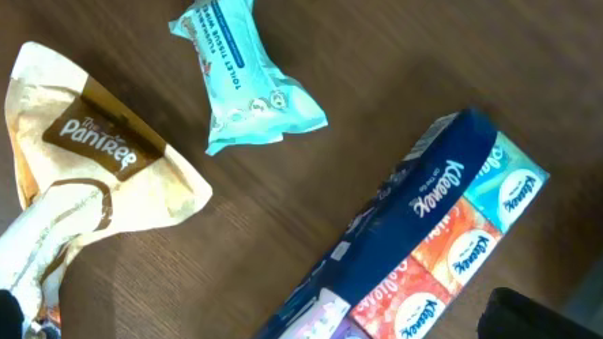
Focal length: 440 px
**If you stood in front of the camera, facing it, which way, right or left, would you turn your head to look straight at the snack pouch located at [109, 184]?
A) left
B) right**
B)

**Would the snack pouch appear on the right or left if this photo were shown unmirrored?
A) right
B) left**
B)

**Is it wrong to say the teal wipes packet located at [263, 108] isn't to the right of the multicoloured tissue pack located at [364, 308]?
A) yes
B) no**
B)

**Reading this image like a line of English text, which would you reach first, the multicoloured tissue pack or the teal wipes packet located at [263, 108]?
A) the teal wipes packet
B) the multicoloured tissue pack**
A)

